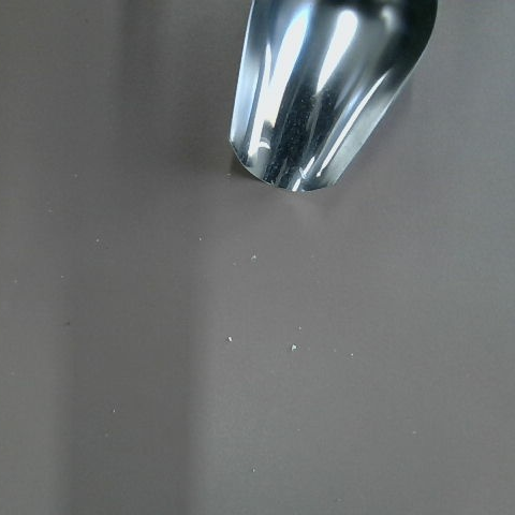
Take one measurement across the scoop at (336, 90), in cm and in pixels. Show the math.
Actual size ≈ 8.6 cm
Edges: (240, 74), (393, 100)
Size in pixels = √((393 - 240)² + (100 - 74)²) = 155 px
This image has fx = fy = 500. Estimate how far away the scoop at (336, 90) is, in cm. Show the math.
Depth = focal length × actual size / size in pixels = 500 × 8.6 / 155 = 27.7 cm
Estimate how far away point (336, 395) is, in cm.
31.5
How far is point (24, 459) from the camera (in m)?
0.334
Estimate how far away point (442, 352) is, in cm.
30.8
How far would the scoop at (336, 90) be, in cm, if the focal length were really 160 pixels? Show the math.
Depth = focal length × actual size / size in pixels = 160 × 8.6 / 155 = 8.9 cm
